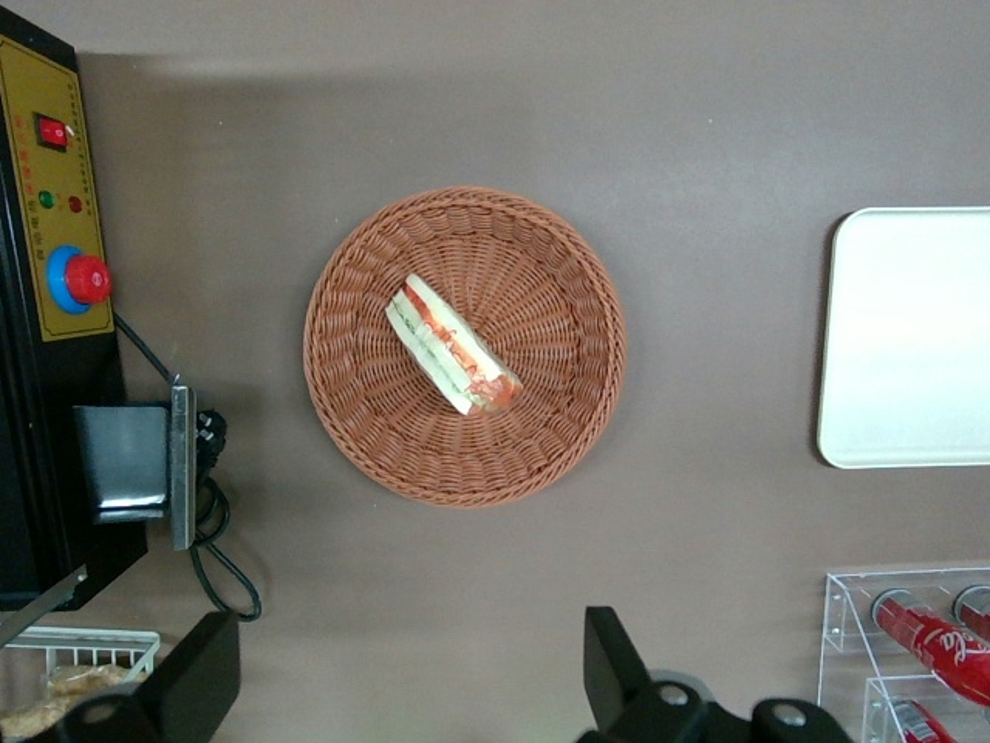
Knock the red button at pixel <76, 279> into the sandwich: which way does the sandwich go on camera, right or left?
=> right
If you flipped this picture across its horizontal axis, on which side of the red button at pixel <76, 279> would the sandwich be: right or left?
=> right
